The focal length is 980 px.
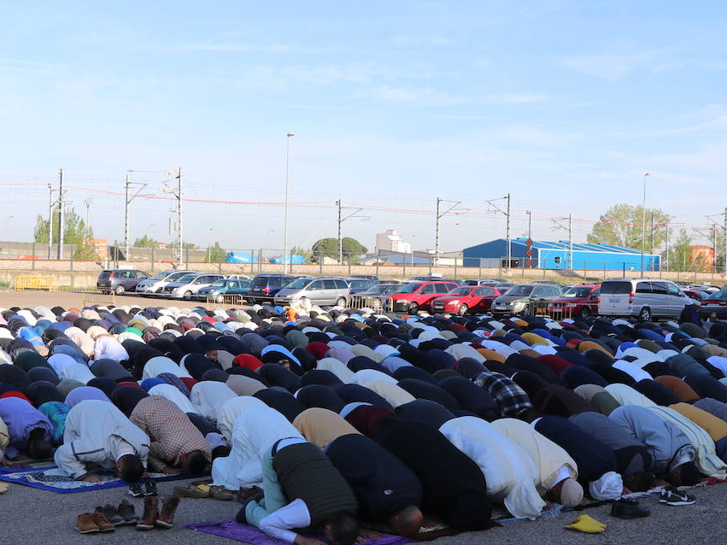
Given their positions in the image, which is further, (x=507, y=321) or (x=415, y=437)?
(x=507, y=321)

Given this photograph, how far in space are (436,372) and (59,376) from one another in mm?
5916

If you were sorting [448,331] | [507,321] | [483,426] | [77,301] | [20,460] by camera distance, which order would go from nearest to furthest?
[483,426], [20,460], [448,331], [507,321], [77,301]

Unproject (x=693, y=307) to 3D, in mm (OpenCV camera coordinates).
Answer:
(11942, 1261, 35804)

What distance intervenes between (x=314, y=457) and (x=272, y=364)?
22.0 ft

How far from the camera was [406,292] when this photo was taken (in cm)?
4208

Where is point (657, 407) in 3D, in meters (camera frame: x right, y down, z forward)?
(3.48, 1.61, 11.68)

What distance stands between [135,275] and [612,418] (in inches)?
1799

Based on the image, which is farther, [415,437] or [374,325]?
[374,325]

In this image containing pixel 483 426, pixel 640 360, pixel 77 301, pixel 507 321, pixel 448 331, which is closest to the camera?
pixel 483 426

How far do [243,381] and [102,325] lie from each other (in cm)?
1075

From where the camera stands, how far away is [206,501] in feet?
32.3

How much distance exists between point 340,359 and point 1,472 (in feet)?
25.9

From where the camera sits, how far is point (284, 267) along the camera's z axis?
240 feet

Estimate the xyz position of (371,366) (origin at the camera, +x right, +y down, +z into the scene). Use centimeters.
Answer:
(13, 155, 1627)

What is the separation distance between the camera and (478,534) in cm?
877

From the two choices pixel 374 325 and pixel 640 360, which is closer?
pixel 640 360

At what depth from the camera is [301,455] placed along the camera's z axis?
27.8 ft

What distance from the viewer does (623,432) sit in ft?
35.1

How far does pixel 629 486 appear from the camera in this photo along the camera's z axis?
10460mm

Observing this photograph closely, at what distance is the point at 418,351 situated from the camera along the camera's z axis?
18085 mm

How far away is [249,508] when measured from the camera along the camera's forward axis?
29.0ft

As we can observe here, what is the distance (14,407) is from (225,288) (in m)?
38.6
